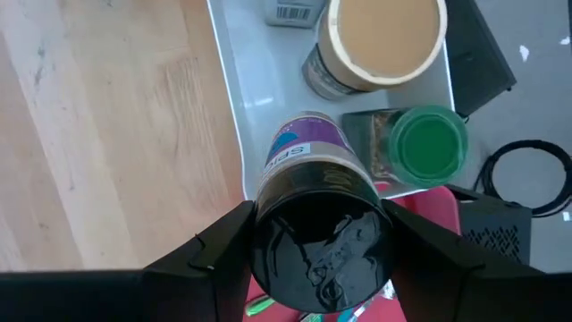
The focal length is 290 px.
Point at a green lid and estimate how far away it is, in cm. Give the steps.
Location: (427, 135)
Endpoints: (428, 105), (428, 187)
Span in the image = 187 - 105 = 82 px
Physical span ≈ 4.3 cm
Distance from the camera = focal length * physical span / span in the image = 290 * 4.3 / 82 = 15.2 cm
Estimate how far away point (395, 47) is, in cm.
14.0
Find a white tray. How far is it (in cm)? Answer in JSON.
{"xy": [263, 50], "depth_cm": 24.2}
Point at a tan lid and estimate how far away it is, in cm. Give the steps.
Location: (382, 35)
Endpoints: (319, 45), (441, 45)
Span in the image = 441 - 319 = 122 px
Physical span ≈ 6.0 cm
Distance from the camera = focal length * physical span / span in the image = 290 * 6.0 / 122 = 14.3 cm
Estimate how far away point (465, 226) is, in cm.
57.8
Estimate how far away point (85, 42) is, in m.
0.233
